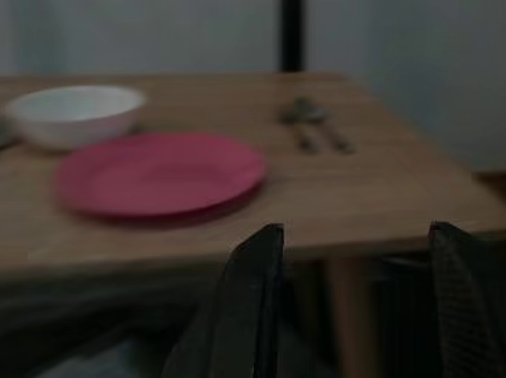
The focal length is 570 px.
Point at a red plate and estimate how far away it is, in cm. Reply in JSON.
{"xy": [157, 173], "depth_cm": 54.1}
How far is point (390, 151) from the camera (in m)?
0.64
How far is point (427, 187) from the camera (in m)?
0.55
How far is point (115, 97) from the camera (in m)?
0.70
